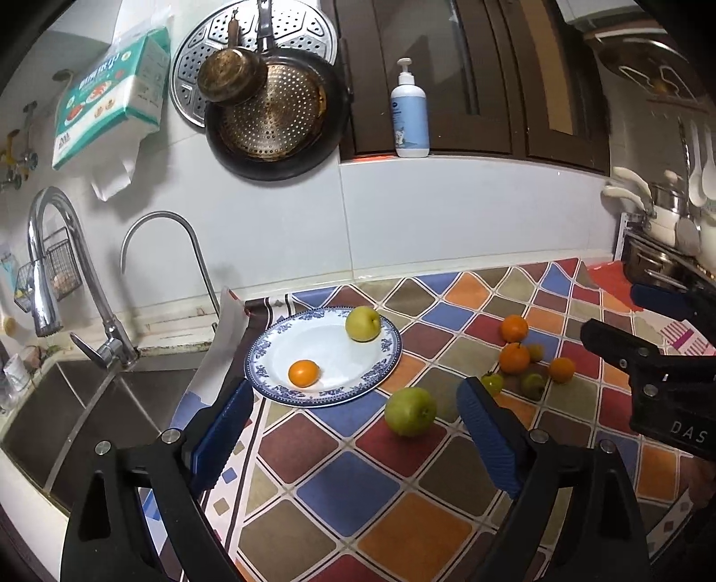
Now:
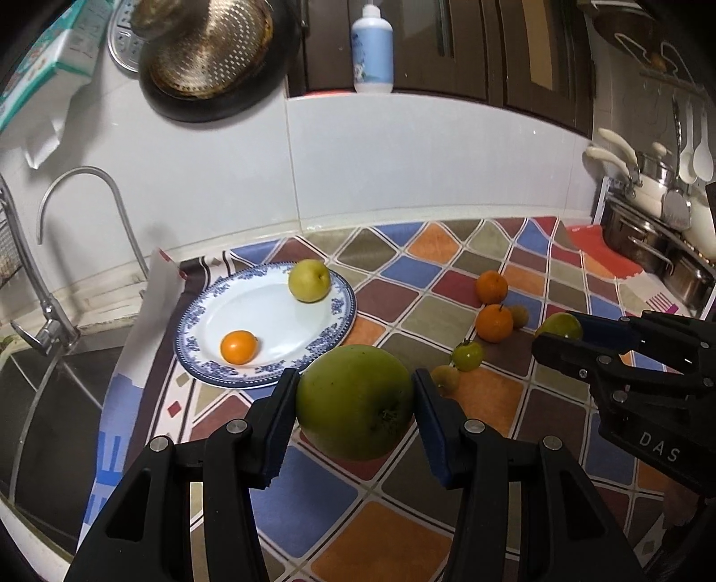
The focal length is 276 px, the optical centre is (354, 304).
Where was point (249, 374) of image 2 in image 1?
[314, 396]
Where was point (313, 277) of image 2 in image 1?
[367, 321]
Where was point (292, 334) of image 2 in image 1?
[349, 366]
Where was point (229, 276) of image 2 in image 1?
[290, 316]
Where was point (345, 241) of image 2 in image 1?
[391, 290]
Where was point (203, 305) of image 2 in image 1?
[269, 339]
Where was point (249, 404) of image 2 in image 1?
[313, 420]
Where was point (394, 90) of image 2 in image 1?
[430, 152]
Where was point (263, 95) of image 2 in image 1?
[320, 160]
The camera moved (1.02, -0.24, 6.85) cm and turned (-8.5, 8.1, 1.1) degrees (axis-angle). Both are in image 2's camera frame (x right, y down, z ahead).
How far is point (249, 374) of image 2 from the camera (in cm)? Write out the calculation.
Same point in image 1: (314, 396)
Lens distortion: too large to triangulate
Depth ≈ 23.5 cm
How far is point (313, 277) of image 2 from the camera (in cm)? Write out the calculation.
Same point in image 1: (367, 321)
Lens distortion: small
Without the rotation = (367, 321) rotated by (8.5, -8.1, -1.1) degrees = (328, 280)
Parallax in x = 328 - 313 = 15 px
Pixels from centre = 328 - 354 = -26 px
Depth = (focal length · move right - pixels from centre · move ahead) / parallax = (276 · 1.02 - (-26) · 6.85) / 15 = (281.52 - (-178.1)) / 15 = 459.62 / 15 = 30.6 cm
